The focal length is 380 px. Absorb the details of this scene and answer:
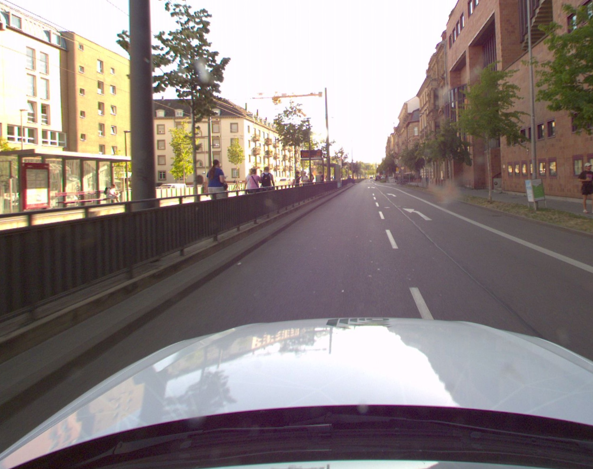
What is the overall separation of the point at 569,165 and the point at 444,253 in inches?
521

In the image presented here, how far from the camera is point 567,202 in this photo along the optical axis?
1560cm

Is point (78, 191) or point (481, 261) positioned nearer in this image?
point (481, 261)

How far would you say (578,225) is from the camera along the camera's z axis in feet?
32.9

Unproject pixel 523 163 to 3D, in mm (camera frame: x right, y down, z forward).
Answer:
(13725, -4080, 20984)

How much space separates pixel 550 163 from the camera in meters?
17.6

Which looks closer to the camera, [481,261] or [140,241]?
[140,241]

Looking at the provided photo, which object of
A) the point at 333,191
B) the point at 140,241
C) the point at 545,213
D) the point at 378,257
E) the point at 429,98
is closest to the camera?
the point at 140,241

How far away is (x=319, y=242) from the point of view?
9264mm

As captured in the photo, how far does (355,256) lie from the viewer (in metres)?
7.52

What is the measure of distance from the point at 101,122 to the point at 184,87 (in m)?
50.4

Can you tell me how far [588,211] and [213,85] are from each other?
1273 cm

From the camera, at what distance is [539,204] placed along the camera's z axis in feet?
52.3

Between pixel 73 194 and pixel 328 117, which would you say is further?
pixel 328 117

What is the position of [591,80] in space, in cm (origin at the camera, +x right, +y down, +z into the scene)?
(780, -391, 861)

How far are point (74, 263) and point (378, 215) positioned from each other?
1198 centimetres

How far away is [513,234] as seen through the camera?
374 inches

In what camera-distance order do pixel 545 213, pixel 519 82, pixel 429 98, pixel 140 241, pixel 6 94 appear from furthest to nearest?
1. pixel 429 98
2. pixel 6 94
3. pixel 519 82
4. pixel 545 213
5. pixel 140 241

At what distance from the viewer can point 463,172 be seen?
39.6 meters

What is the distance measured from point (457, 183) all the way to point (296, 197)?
2961cm

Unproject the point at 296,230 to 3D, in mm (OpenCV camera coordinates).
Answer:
(73, -160, 11650)

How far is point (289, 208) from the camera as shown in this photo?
15824mm

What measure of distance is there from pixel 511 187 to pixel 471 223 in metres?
14.3
